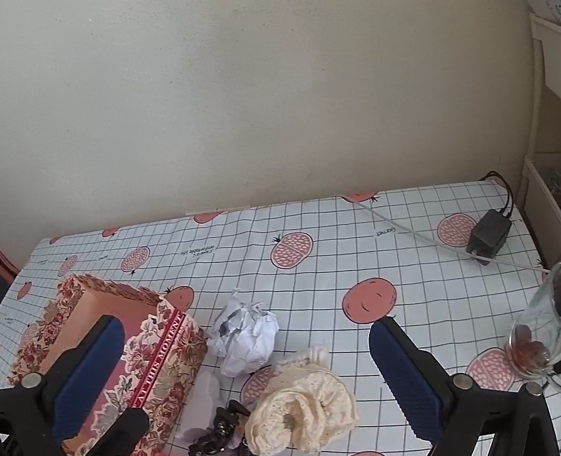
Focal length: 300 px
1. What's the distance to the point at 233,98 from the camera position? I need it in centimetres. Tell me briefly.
Estimated at 45.8 cm.
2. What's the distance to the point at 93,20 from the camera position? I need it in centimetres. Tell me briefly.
Estimated at 34.8 cm.
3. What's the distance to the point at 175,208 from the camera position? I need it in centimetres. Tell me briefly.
Estimated at 66.5 cm.
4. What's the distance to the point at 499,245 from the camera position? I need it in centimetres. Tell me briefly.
Estimated at 31.1 cm.
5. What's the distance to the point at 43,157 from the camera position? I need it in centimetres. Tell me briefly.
Estimated at 59.4 cm.
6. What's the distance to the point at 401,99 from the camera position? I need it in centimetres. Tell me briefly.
Estimated at 41.7 cm.
